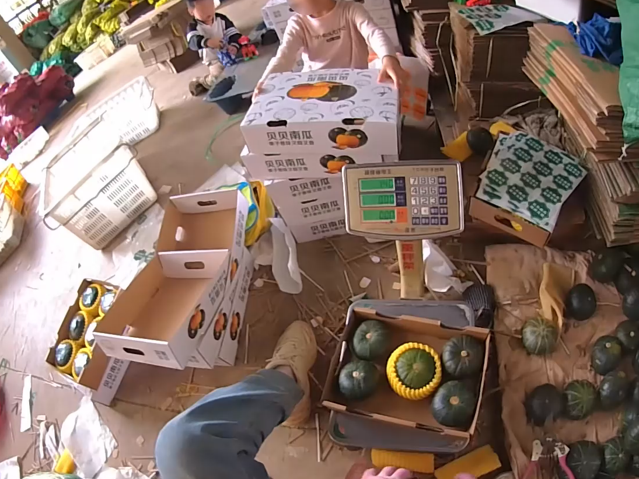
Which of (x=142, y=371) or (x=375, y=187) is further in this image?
(x=142, y=371)

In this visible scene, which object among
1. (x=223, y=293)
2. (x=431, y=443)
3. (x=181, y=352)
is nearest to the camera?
(x=431, y=443)

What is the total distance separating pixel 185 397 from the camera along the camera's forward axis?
0.885 metres

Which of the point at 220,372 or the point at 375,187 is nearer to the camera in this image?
the point at 375,187

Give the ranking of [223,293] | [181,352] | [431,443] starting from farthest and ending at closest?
[223,293] > [181,352] > [431,443]

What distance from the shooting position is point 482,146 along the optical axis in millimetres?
917

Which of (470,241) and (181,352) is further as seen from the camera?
(470,241)

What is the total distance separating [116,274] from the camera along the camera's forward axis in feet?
4.169

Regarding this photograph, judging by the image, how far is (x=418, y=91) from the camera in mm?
1150

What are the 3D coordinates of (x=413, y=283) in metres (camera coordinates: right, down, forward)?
(0.230, 0.102, 0.848)

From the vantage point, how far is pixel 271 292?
3.349 ft

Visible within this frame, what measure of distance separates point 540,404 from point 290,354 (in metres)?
0.589

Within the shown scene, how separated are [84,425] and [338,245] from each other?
3.331 ft

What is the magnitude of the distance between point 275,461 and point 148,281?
63.7cm

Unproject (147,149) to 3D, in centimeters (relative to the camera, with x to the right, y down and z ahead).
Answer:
(-99.5, -56.2, 189.8)

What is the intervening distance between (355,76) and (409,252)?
17.22 inches

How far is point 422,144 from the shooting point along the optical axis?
1.167 metres

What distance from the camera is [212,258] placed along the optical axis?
3.236 feet

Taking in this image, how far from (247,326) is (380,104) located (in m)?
0.678

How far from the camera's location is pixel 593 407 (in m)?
0.574

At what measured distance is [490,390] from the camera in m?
0.710

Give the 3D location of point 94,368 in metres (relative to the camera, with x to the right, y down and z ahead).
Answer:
(-0.658, 0.370, 0.849)

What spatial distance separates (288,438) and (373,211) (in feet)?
1.812
